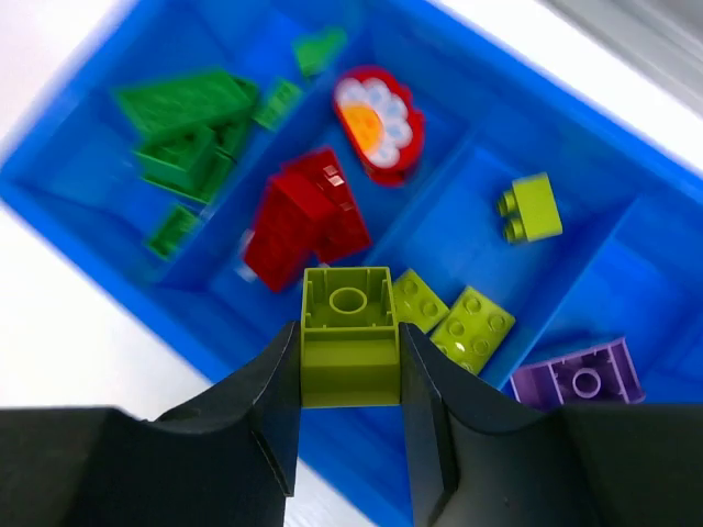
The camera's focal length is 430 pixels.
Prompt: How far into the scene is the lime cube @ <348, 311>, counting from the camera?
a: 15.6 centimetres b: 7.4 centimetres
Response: a

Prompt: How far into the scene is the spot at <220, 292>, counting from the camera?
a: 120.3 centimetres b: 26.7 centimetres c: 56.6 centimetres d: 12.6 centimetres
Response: b

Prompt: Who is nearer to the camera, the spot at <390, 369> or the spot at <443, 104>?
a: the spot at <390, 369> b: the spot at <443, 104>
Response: a

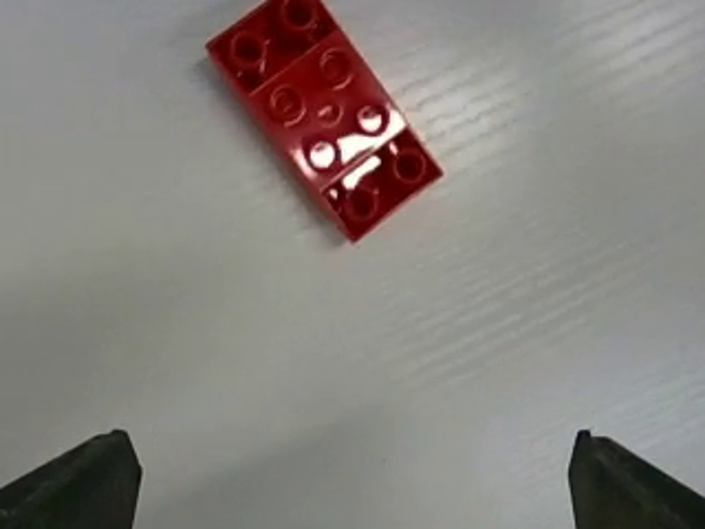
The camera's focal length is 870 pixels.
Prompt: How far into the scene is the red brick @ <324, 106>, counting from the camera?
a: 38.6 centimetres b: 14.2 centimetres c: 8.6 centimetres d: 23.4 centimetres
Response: d

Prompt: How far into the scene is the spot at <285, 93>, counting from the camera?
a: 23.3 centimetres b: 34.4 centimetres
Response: a

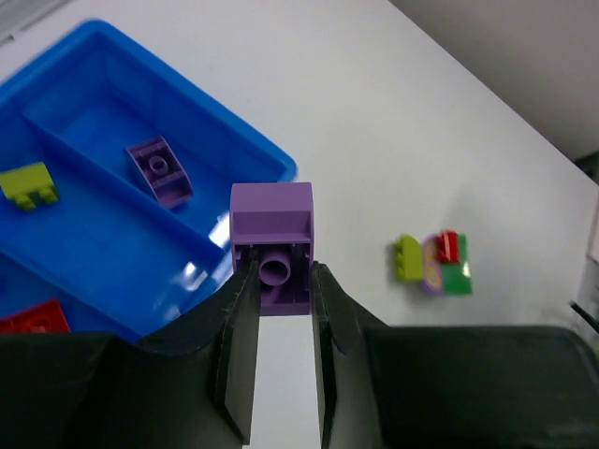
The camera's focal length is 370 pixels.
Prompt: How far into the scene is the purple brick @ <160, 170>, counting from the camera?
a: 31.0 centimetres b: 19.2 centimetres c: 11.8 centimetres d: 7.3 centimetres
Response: a

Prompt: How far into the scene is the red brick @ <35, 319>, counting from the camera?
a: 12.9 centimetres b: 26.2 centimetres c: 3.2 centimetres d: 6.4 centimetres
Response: b

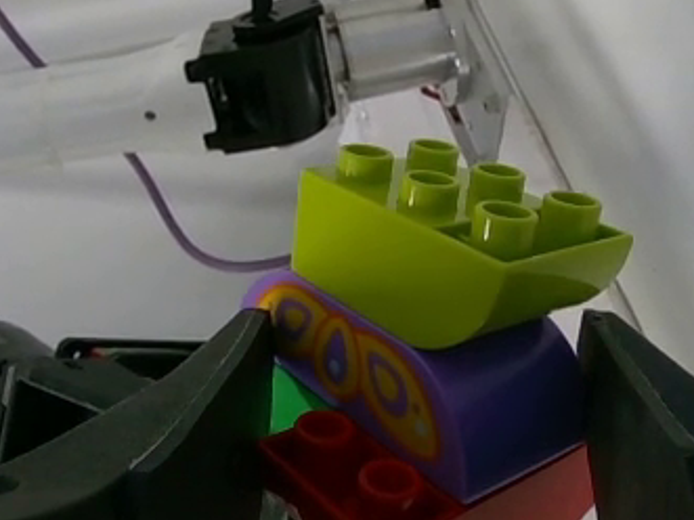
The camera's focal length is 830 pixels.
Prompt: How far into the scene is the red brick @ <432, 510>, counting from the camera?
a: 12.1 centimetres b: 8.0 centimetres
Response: a

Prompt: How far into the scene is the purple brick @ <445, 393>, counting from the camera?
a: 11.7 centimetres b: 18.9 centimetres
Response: a

